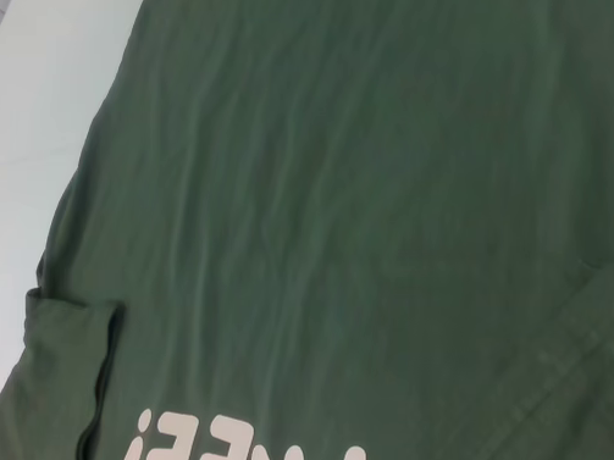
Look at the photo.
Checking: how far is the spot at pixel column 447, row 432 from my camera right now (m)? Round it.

0.31 metres

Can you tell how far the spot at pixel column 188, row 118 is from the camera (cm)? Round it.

54 centimetres

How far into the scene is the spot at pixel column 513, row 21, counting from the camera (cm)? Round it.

38 centimetres

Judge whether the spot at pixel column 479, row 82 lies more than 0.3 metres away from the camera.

yes

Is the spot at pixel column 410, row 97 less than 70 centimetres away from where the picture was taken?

yes

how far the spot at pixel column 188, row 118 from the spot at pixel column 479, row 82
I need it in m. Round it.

0.24 metres

